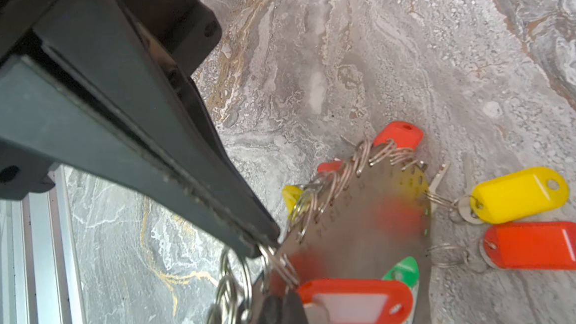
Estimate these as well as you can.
Query: Because of the red-tagged key at pixel 522,246, which side of the frame is the risky lane, right or left?
Result: right
Query: Should a centred tool travel towards or away from the right side of the frame to grab the red-tagged key at pixel 522,246?
Result: towards
